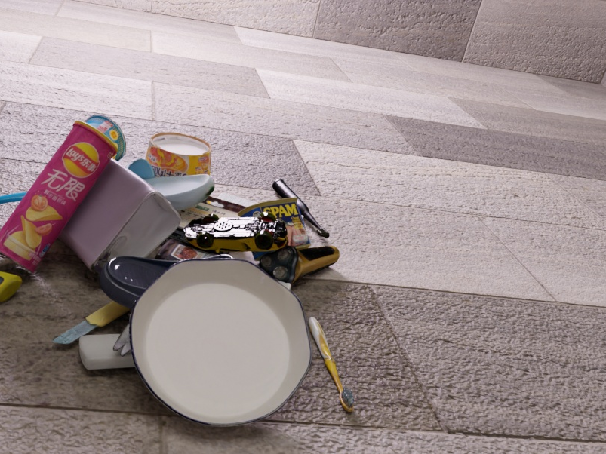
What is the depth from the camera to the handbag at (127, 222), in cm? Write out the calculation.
Opposite edges: (150, 185), (88, 268)
Real size across the line of sight ≈ 15.1 cm
Size in the image = √((150 - 88)² + (268 - 185)²) = 104 px
Focal length ≈ 690 px
Depth = focal length × real size / size in the image = 690 × 15.1 / 104 = 100.2 cm
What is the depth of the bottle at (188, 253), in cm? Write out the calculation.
Opposite edges: (156, 252), (290, 283)
Real size across the line of sight ≈ 19.8 cm
Size in the image = √((290 - 156)² + (283 - 252)²) = 138 px
Depth = focal length × real size / size in the image = 690 × 19.8 / 138 = 99.0 cm
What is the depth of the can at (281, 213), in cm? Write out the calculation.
Opposite edges: (238, 216), (302, 216)
Real size across the line of sight ≈ 10.2 cm
Size in the image = 302 - 238 = 64 px
Depth = focal length × real size / size in the image = 690 × 10.2 / 64 = 110.0 cm
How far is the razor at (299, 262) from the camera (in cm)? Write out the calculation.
Opposite edges: (266, 272), (338, 250)
Real size across the line of sight ≈ 11.6 cm
Size in the image = √((338 - 266)² + (272 - 250)²) = 75 px
Depth = focal length × real size / size in the image = 690 × 11.6 / 75 = 106.7 cm
